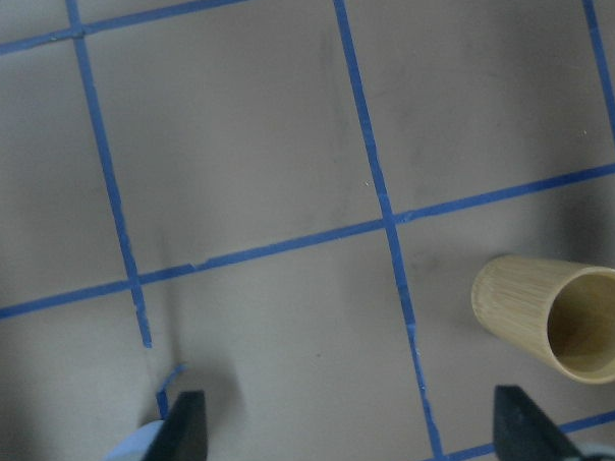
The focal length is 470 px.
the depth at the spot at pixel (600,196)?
452 mm
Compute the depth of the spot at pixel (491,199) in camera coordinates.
448 mm
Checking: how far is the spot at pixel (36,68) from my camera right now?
432 mm
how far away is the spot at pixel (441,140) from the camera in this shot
446 mm
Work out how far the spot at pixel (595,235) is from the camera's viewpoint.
453 mm
